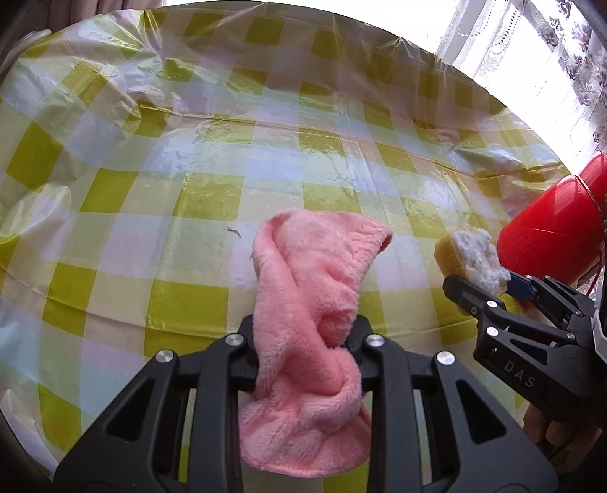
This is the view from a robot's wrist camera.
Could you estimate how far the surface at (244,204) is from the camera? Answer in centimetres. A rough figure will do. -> 19 centimetres
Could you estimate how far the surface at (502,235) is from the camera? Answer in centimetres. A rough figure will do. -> 24 centimetres
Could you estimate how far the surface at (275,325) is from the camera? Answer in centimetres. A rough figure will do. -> 7 centimetres
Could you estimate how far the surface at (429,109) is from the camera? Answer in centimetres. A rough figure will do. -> 36 centimetres
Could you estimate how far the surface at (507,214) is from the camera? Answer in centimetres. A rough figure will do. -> 31 centimetres
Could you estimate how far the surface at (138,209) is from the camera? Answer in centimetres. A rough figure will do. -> 17 centimetres
